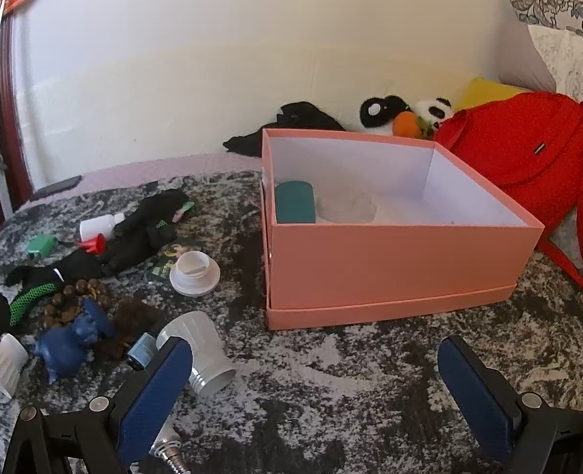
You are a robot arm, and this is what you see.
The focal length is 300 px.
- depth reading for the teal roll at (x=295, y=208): 43.3 cm.
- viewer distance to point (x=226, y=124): 78.4 cm.
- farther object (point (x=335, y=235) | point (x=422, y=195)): Point (x=422, y=195).
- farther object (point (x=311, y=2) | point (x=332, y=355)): Point (x=311, y=2).
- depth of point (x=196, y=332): 23.9 cm.
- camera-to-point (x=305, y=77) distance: 73.3 cm.
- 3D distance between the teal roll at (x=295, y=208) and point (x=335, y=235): 20.0 cm.
